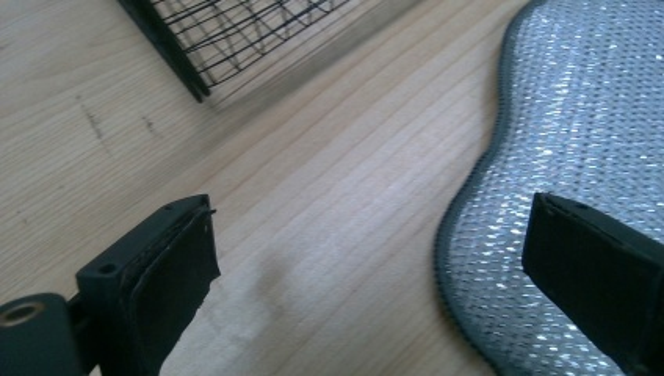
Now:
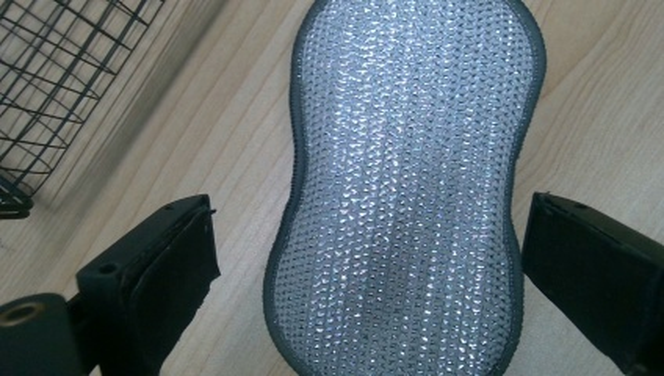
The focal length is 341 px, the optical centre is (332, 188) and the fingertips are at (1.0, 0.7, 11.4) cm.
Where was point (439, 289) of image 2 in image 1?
out of view
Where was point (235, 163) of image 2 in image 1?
[420, 114]
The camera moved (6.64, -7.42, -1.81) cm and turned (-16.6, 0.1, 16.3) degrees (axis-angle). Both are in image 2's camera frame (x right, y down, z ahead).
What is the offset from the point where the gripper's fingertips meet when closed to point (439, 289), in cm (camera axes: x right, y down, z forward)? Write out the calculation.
Same point in image 1: out of view, so can't triangulate
Depth ≈ 12.3 cm
Right of the camera = (x - centre x) · depth / focal length = (439 - 332) · 12.3 / 341 = 3.9 cm
Down from the camera = (y - centre y) · depth / focal length = (289 - 188) · 12.3 / 341 = 3.6 cm
From the fingertips = (right, down, depth) - fingertips = (3.9, 3.6, 12.3) - (1.0, 0.7, 11.4) = (2.9, 2.9, 0.9) cm
Is that point where the fingertips would close? no
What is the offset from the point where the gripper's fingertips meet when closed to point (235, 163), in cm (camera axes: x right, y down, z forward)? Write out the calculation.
Same point in image 1: (420, 114)
Lens distortion: small
Corrected for the turn = (420, 114) rotated by (16.6, -0.1, -16.3) degrees = (388, -24)
Shift in y = -24 - 163 = -187 px
Pixels from centre = -24 - 188 = -212 px
Depth = (focal length · move down - pixels from centre · move ahead) / shift = (341 · (-7.42) - (-212) · (-1.81)) / (-187) = (-2530.22 - 383.72) / (-187) = -2913.94 / (-187) = 15.6 cm
Right of the camera = (x - centre x) · depth / focal length = (235 - 332) · 15.6 / 341 = -4.4 cm
Down from the camera = (y - centre y) · depth / focal length = (163 - 188) · 15.6 / 341 = -1.1 cm
From the fingertips = (right, down, depth) - fingertips = (-4.4, -1.1, 15.6) - (1.0, 0.7, 11.4) = (-5.4, -1.8, 4.2) cm
Is that point where the fingertips would close? no
